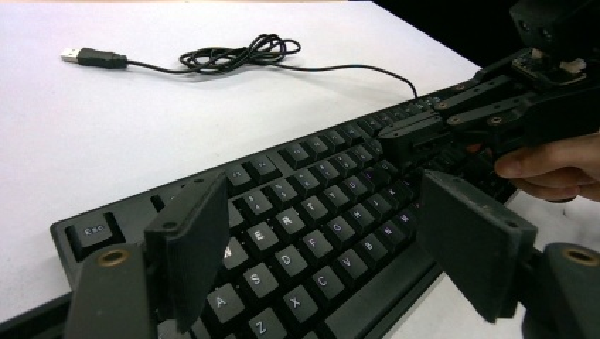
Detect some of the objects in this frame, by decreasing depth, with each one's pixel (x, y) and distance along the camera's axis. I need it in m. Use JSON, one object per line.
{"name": "black USB cable", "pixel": [266, 50], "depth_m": 0.326}
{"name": "black computer keyboard", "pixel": [321, 245], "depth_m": 0.167}

